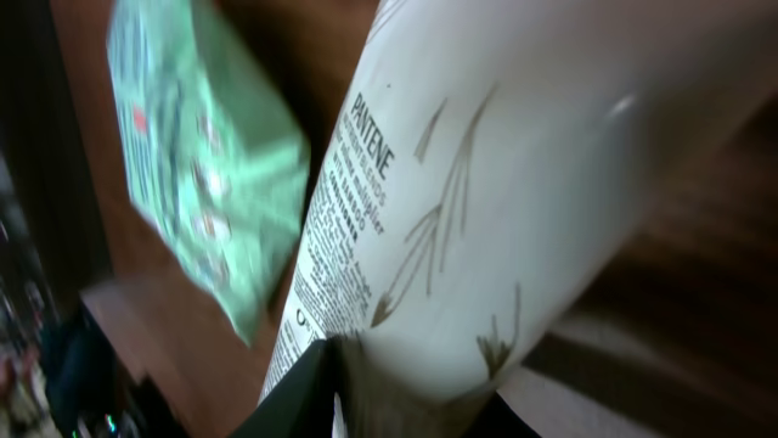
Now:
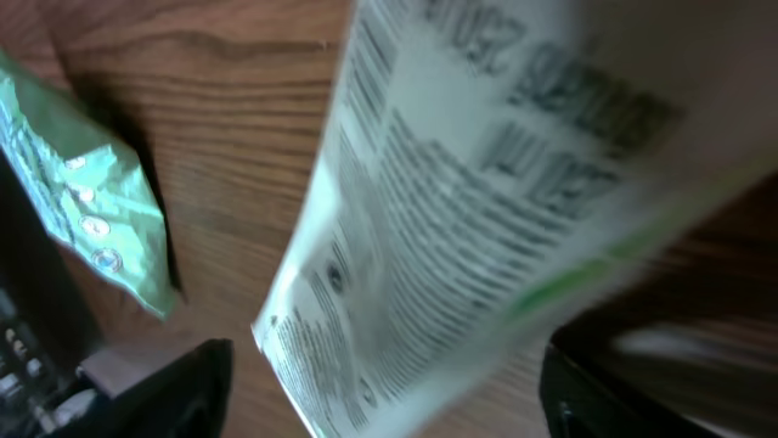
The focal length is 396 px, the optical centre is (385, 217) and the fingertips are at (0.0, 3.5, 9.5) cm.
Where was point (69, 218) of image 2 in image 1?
[181, 207]
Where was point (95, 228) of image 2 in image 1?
[210, 227]
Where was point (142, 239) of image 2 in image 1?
[264, 255]
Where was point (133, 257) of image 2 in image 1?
[244, 275]
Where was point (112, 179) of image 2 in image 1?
[266, 178]
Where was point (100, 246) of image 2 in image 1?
[208, 253]
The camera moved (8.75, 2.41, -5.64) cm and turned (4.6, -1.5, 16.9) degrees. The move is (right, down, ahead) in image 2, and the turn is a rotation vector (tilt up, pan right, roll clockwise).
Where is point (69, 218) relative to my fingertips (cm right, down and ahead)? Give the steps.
In image 1: (181, 207)
Lens distortion: small
Corrected for the turn = (181, 207) rotated by (-4.6, 1.5, -16.9) degrees = (203, 296)
Disparity in x = 203 − 69 = 134 px
Pixels from centre = 203 − 385 = -182 px
Depth = (focal length × move right − pixels from centre × move ahead) ÷ disparity = (396 × 8.75 − (-182) × (-5.64)) ÷ 134 = (3465 − 1026.48) ÷ 134 = 2438.52 ÷ 134 = 18.2 cm
Right of the camera ≈ -14.7 cm
Down from the camera ≈ 0.0 cm
Offset = (right, down, depth) − fingertips = (-14.7, 0.0, 18.2) − (0.0, 3.5, 9.5) = (-14.7, -3.5, 8.7) cm
Would the fingertips close on that exact spot? no
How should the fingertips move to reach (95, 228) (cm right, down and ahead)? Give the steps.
In image 1: (210, 227)
Lens distortion: small
Corrected for the turn = (210, 227) rotated by (-4.6, 1.5, -16.9) degrees = (235, 307)
Disparity in x = 235 − 95 = 140 px
Pixels from centre = 235 − 385 = -150 px
Depth = (focal length × move right − pixels from centre × move ahead) ÷ disparity = (396 × 8.75 − (-150) × (-5.64)) ÷ 140 = (3465 − 846) ÷ 140 = 2619 ÷ 140 = 18.7 cm
Right of the camera ≈ -13.9 cm
Down from the camera ≈ 0.5 cm
Offset = (right, down, depth) − fingertips = (-13.9, 0.5, 18.7) − (0.0, 3.5, 9.5) = (-13.9, -3.0, 9.2) cm
Would the fingertips close on that exact spot? no
